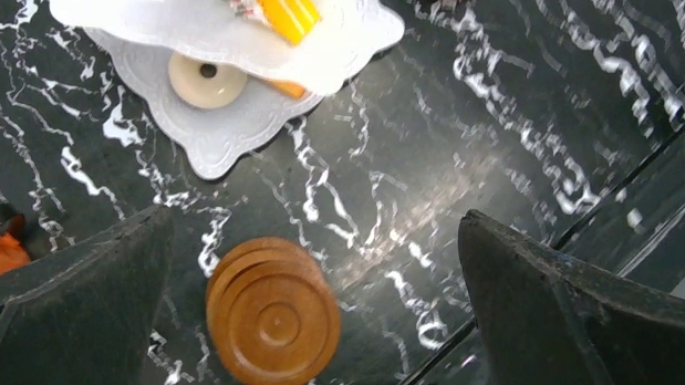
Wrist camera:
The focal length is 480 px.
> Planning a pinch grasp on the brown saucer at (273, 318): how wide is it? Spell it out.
Eleven centimetres.
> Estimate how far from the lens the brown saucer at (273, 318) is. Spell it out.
Forty-two centimetres.
